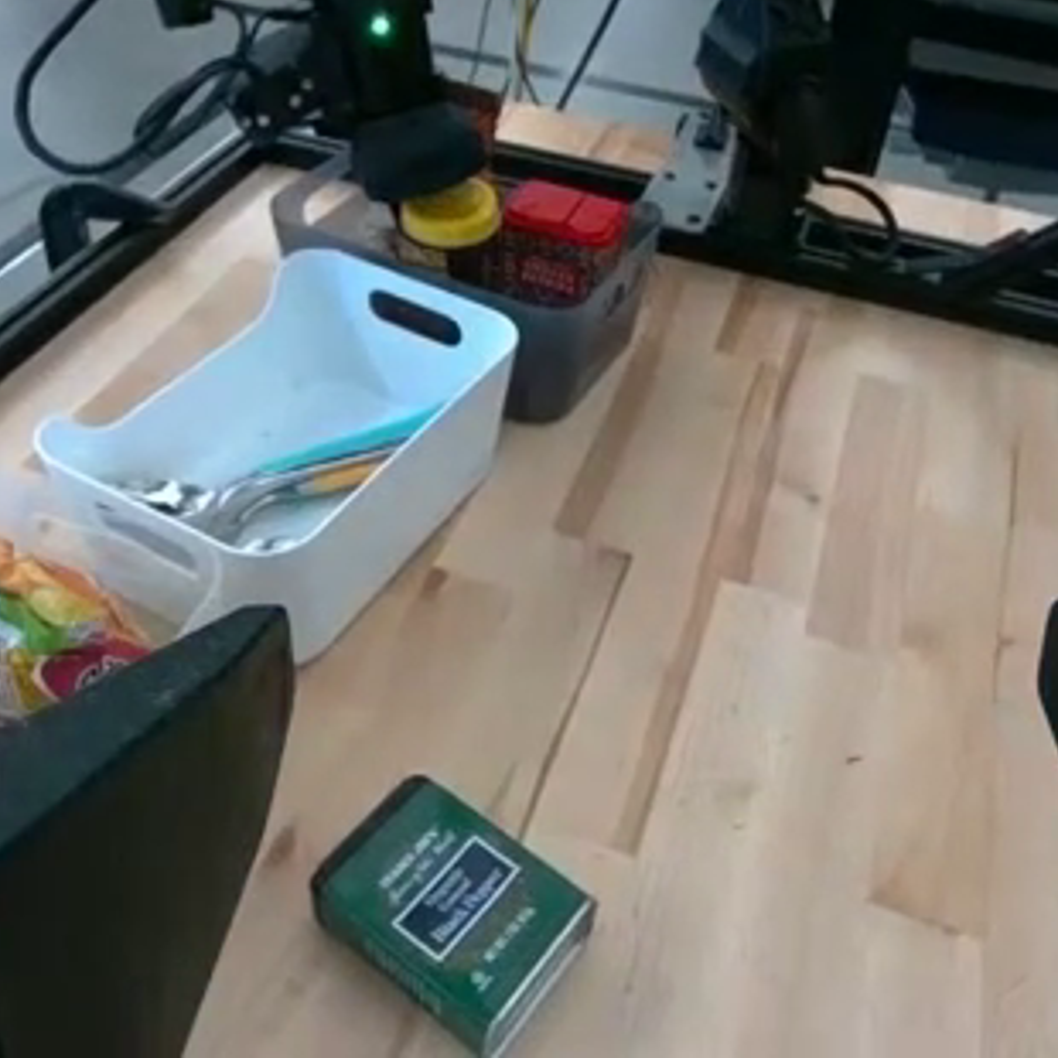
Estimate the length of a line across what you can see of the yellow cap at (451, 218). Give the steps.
Real size ≈ 5.1 cm
Opposite edges: (407, 234), (500, 201)
Apparent size = √((500 - 407)² + (234 - 201)²) = 99 px
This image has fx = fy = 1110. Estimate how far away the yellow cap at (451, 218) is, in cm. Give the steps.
Depth = focal length · real size / apparent size = 1110 · 5.1 / 99 = 57.2 cm
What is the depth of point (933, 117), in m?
1.669
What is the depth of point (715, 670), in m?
0.493
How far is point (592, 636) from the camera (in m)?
0.503
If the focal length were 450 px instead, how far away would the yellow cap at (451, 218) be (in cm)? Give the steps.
Depth = focal length · real size / apparent size = 450 · 5.1 / 99 = 23.2 cm
